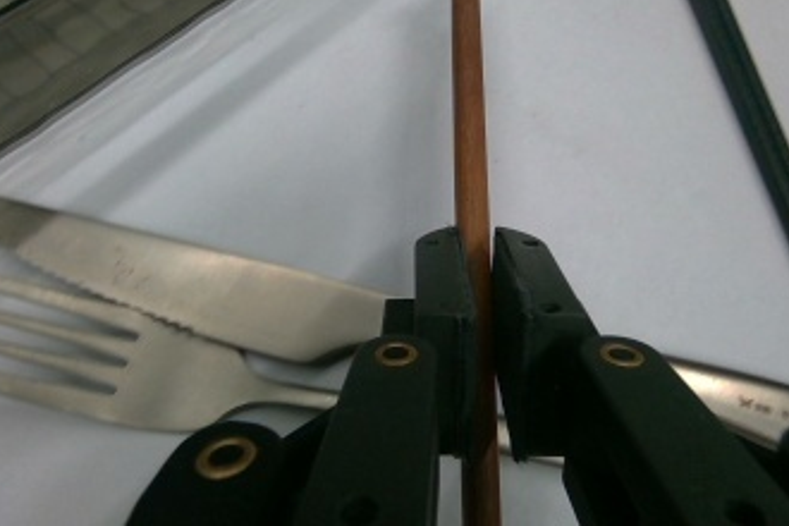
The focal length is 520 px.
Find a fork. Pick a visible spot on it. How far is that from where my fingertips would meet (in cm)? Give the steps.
Where the fingertips would meet: pixel (474, 273), depth: about 11.4 cm
Fork: pixel (161, 378), depth: about 11.4 cm
Forward = object depth - fingertip depth = 11.4 - 11.4 = 0.0 cm
Right of the fingertips: about -6.9 cm
Down from the fingertips: about 2.4 cm
Total distance = sqrt(forward^2 + right^2 + down^2) = sqrt(0.0^2 + (-6.9)^2 + 2.4^2) = 7.3 cm
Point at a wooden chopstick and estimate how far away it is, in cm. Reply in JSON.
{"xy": [481, 491], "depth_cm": 8.4}
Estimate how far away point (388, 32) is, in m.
0.166
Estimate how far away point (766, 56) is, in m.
0.183
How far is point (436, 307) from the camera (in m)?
0.079
